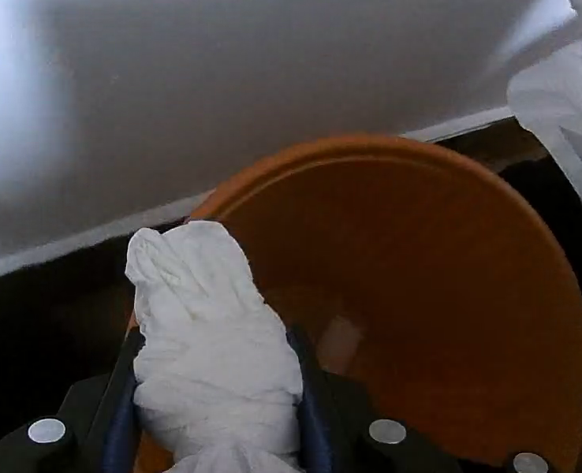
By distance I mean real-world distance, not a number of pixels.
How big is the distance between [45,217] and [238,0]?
0.682 ft

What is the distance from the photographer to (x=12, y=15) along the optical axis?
0.13 meters

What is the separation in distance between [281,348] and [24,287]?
328 mm

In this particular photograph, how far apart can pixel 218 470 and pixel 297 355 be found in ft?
0.11

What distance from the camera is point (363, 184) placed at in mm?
254

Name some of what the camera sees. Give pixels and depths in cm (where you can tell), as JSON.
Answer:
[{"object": "orange bin", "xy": [414, 281]}, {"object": "crumpled white tissue", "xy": [216, 384], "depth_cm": 8.9}]

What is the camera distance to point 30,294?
0.35 metres

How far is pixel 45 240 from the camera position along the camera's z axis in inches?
13.34

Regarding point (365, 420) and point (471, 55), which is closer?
point (365, 420)

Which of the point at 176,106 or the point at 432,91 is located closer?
the point at 176,106

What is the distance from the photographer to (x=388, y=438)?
7.8 cm

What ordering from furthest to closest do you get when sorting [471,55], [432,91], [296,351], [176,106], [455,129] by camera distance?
1. [455,129]
2. [432,91]
3. [471,55]
4. [176,106]
5. [296,351]

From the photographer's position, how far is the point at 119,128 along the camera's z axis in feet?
0.77

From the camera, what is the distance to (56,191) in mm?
270

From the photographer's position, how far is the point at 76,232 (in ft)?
1.15

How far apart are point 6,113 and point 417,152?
19.1 cm

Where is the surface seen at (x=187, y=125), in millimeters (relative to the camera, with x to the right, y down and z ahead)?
(-56, -61, 259)

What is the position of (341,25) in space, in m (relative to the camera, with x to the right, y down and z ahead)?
(0.026, -0.100, 0.218)
